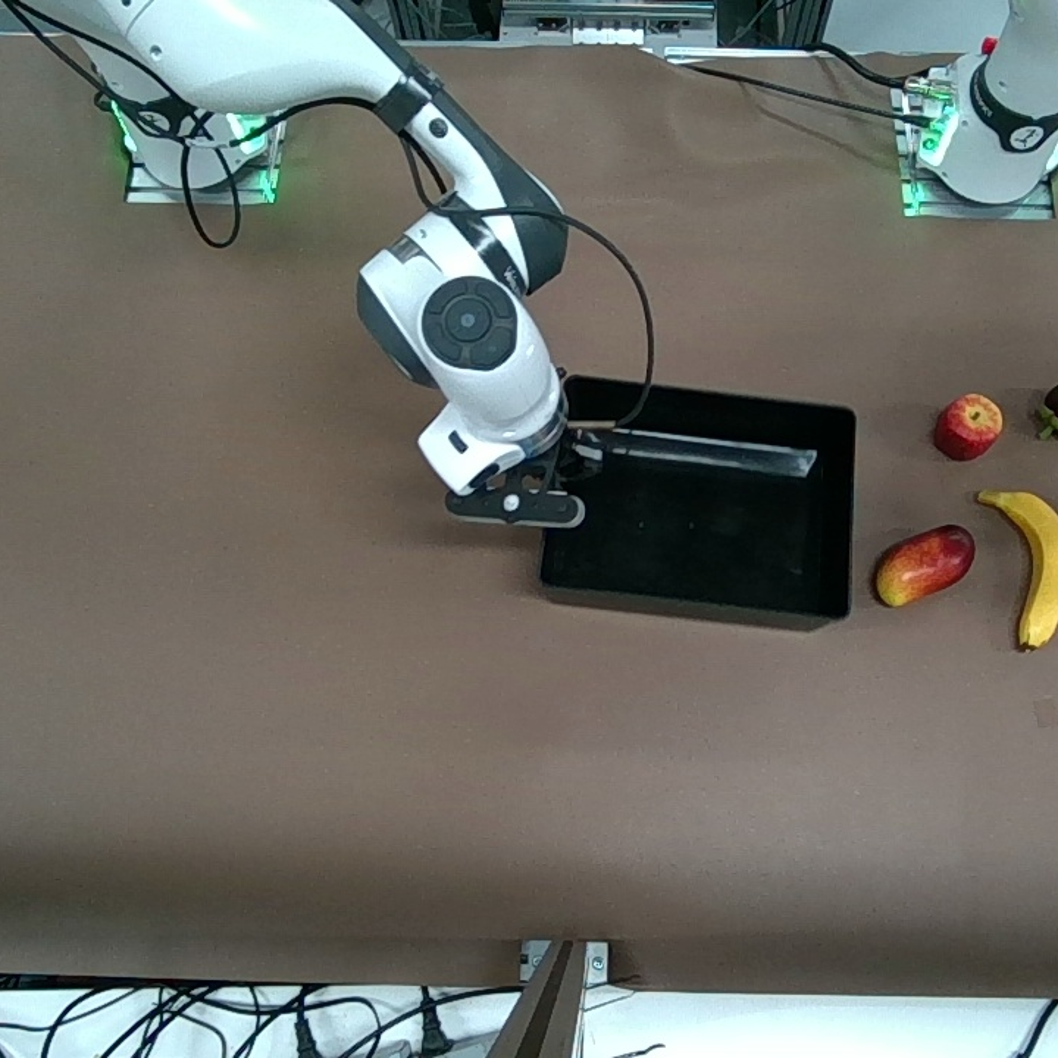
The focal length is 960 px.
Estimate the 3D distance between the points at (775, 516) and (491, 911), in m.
0.533
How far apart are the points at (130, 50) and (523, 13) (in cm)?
139.1
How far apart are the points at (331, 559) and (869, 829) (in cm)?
66.0
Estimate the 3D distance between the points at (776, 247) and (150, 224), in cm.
81.3
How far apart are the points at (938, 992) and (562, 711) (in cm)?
46.8
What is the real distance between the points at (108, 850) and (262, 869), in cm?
16.3
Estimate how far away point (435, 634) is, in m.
1.071
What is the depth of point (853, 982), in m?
0.962
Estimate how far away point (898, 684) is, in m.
1.054
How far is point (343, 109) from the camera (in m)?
1.307
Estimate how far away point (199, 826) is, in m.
1.005
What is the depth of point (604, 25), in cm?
218.2
